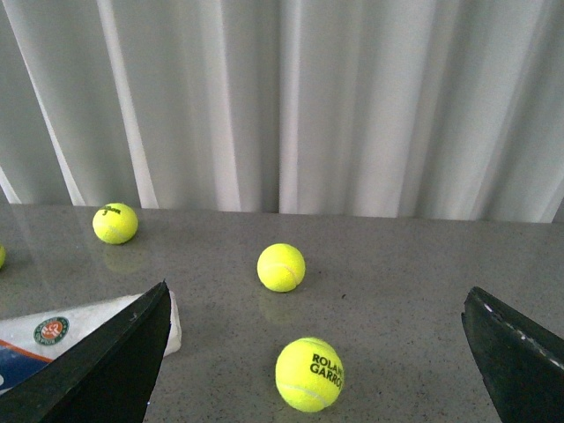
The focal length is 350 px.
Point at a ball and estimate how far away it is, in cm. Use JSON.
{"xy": [310, 374], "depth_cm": 32.1}
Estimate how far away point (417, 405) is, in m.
0.36
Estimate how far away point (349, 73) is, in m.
0.58
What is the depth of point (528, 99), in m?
0.60
